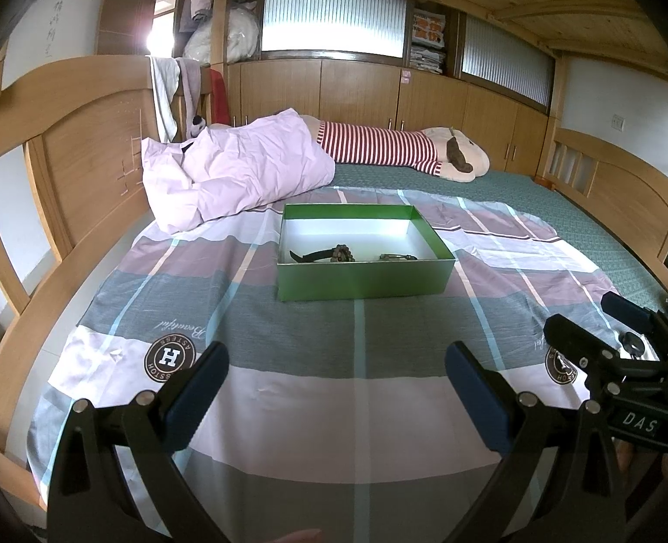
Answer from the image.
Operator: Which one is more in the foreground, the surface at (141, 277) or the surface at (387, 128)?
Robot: the surface at (141, 277)
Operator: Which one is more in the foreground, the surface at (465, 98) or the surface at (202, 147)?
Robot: the surface at (202, 147)
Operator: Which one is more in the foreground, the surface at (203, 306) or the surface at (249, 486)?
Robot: the surface at (249, 486)
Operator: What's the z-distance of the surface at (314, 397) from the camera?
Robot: 28.0 cm
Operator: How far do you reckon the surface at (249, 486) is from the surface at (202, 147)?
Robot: 70.9 cm
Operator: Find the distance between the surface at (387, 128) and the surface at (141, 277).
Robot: 122.8 cm
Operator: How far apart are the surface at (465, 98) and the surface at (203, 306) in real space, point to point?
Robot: 148.7 cm
